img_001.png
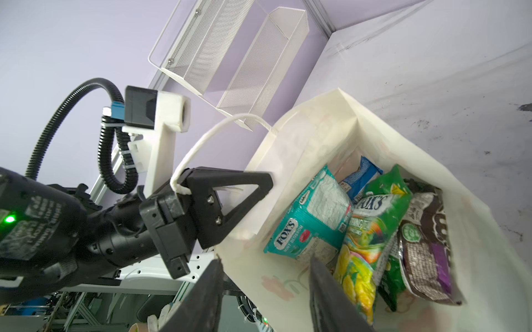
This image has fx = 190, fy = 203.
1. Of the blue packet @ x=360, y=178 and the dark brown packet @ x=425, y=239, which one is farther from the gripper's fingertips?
blue packet
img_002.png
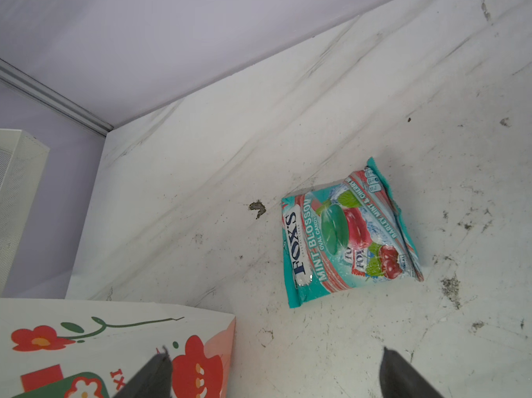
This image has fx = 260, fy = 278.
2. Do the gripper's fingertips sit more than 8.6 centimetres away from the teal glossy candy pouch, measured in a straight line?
yes
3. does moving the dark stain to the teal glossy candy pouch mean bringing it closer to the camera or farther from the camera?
closer
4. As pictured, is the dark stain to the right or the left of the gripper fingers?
left
